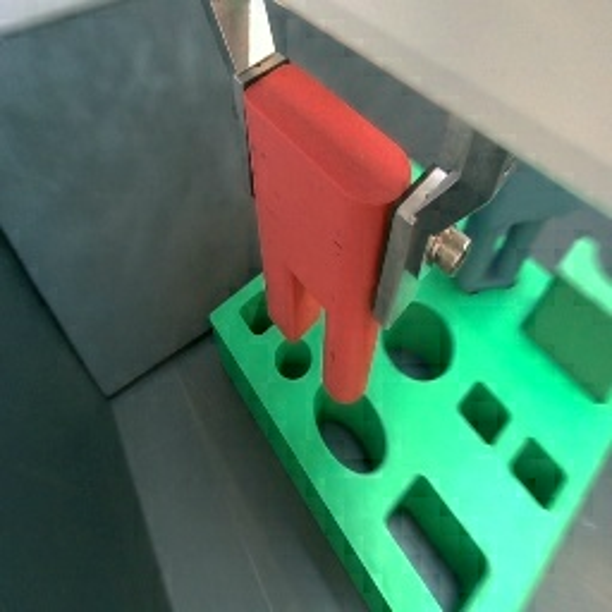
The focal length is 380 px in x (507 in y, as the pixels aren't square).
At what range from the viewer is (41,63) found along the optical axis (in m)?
0.259

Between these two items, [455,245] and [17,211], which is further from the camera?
[17,211]

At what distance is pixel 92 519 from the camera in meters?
0.215

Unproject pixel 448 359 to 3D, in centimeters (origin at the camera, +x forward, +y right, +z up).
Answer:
(27.7, 11.1, -2.9)

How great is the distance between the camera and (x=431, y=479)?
226 millimetres

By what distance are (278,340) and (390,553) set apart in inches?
4.97

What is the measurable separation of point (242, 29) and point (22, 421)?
19.2 cm

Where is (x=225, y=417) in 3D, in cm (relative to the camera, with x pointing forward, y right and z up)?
(30.0, -5.8, -6.5)

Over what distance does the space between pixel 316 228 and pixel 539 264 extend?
33.7cm

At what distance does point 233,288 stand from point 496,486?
23.0cm

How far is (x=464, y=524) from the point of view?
0.213 m

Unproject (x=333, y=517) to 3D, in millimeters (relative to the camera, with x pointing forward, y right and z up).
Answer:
(218, 20, -92)

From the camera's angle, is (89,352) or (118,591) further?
(89,352)

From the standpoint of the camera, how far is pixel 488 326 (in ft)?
0.908

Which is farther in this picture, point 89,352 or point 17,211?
point 89,352

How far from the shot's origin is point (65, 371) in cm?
27.0

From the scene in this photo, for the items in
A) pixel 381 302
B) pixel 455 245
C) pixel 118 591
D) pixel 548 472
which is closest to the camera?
pixel 455 245

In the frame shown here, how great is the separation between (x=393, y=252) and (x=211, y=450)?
0.714 ft

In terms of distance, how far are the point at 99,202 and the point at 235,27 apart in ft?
0.652

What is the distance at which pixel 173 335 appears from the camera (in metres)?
0.319

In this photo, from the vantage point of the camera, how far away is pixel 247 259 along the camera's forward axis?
33.8 centimetres

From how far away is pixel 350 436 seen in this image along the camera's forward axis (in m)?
0.289

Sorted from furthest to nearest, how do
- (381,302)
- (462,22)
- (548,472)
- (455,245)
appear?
(548,472) > (381,302) > (455,245) > (462,22)
